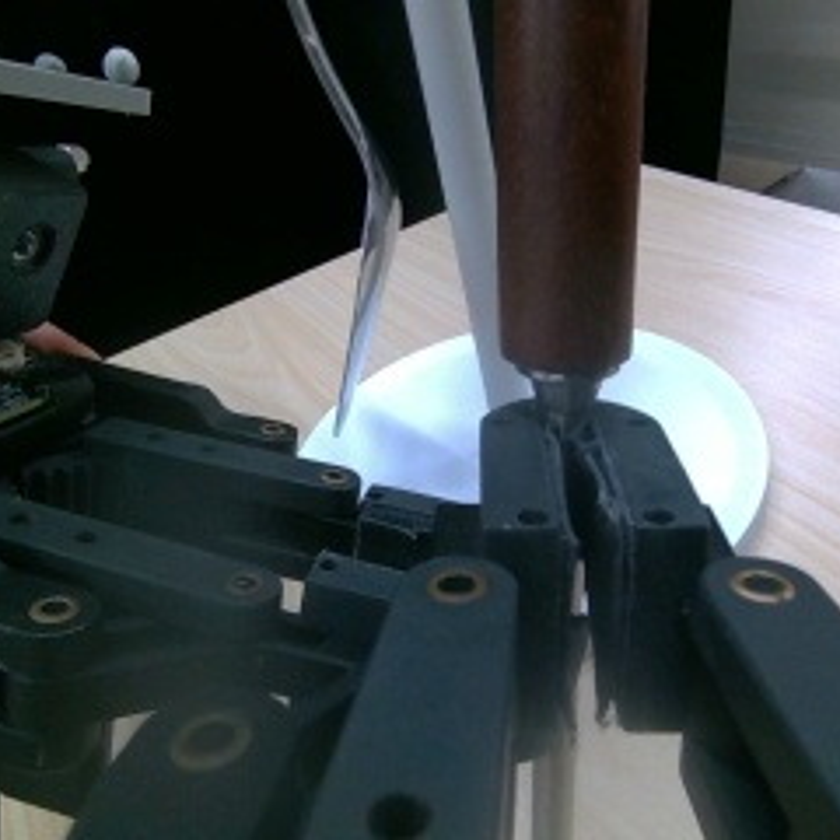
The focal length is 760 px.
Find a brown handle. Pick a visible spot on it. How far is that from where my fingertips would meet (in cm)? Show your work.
Where the fingertips would meet: at (556, 463), depth ~ 11.2 cm
Brown handle: at (572, 43), depth ~ 9.1 cm
Ahead = object depth - fingertip depth = 9.1 - 11.2 = -2.1 cm
Right of the fingertips ~ 0.0 cm
Down from the fingertips ~ -5.1 cm
Straight-line distance = sqrt(ahead**2 + right**2 + down**2) = sqrt((-2.1)**2 + 0.0**2 + (-5.1)**2) = 5.5 cm
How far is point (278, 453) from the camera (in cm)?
15.8
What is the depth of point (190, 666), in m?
0.103
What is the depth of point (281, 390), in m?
0.423
